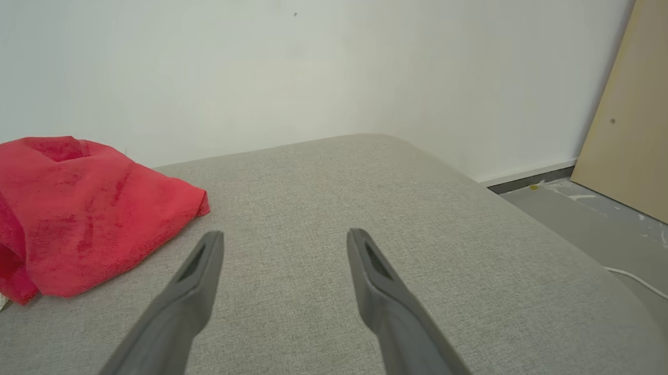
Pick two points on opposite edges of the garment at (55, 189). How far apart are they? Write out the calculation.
Actual span ~ 15.3 cm
Edges: (19, 139), (118, 274)
Span in pixels = sqrt((118 - 19)**2 + (274 - 139)**2) = 167 px
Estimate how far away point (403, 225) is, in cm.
31.1
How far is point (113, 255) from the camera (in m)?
0.267
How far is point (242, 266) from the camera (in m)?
0.278
